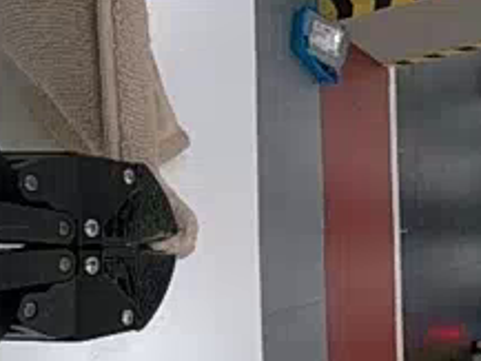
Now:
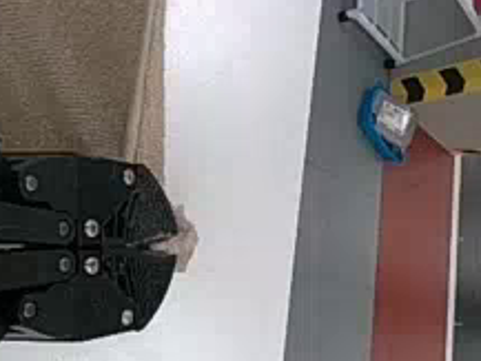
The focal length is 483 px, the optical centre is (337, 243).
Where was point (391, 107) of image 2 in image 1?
[322, 27]
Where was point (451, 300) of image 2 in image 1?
[395, 210]
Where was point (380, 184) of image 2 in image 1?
[318, 107]
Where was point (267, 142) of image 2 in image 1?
[228, 133]
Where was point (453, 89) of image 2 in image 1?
[381, 3]
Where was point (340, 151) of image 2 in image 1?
[276, 79]
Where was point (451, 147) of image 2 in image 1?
[384, 59]
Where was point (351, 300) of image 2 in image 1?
[302, 222]
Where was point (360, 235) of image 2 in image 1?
[304, 160]
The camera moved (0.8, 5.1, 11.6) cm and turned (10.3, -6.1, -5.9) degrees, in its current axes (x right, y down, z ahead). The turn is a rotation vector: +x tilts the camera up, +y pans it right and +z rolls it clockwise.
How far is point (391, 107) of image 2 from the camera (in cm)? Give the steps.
Match in image 1: (322, 27)
Lens distortion: small
Corrected for the turn = (322, 27) rotated by (-10.3, 6.1, 5.9) degrees = (390, 126)
Disparity in y = 126 - 107 = 19 px
Pixels from centre = 126 - 243 = -117 px
Depth = (focal length · move down - pixels from centre · move ahead) / disparity = (483 · 5.1 - (-117) · 11.6) / 19 = (2463.3 - (-1357.2)) / 19 = 3820.5 / 19 = 201.1 cm
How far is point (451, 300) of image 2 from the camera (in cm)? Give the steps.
Match in image 1: (395, 210)
Lens distortion: small
Corrected for the turn = (395, 210) rotated by (-10.3, 6.1, 5.9) degrees = (447, 306)
Disparity in y = 306 - 300 = 6 px, too small to triangulate
Estimated depth ≈ 282.9 cm
